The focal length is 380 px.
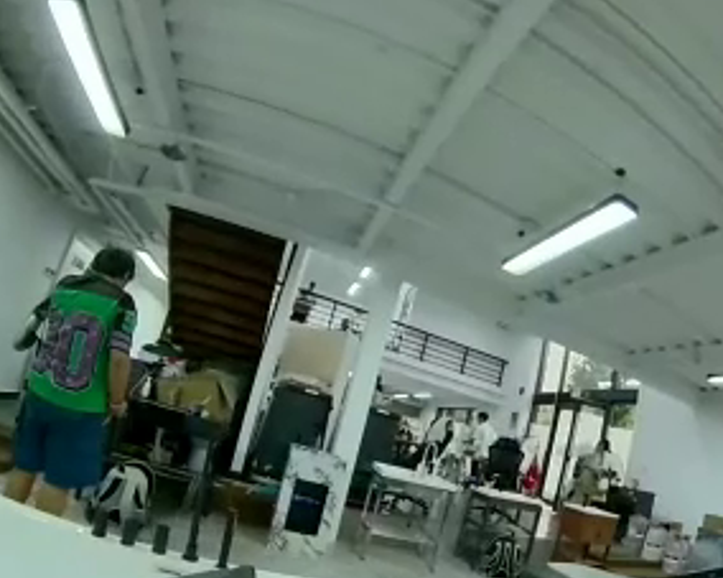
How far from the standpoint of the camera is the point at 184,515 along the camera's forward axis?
2600mm

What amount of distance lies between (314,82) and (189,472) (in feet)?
9.619

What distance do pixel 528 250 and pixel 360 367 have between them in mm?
1763

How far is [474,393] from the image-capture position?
18.013 ft

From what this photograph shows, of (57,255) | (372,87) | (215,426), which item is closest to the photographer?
(372,87)

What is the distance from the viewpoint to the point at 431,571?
2658 mm

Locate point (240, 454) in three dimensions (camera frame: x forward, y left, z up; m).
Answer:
(3.234, 1.140, -1.474)

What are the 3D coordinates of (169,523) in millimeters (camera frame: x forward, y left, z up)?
(2376, 1493, -1671)

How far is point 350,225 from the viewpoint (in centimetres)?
380.3

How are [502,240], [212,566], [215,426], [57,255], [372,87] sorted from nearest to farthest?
[212,566] → [372,87] → [215,426] → [502,240] → [57,255]

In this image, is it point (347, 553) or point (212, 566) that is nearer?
point (212, 566)

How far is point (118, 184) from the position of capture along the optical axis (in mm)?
3354

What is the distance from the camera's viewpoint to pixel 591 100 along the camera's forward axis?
67.64 inches

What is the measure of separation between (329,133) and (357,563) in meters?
3.228

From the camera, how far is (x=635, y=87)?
60.47 inches

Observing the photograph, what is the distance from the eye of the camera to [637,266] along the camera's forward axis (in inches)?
104.30

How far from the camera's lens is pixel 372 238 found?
346.3 cm

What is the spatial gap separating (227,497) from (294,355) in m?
2.429

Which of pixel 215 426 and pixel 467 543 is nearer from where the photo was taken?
pixel 215 426

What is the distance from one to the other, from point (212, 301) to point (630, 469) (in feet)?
22.203

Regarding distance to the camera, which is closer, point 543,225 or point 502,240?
point 543,225

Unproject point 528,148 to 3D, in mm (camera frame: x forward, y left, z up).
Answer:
(2200, -964, 867)

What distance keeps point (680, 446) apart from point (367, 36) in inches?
264.94
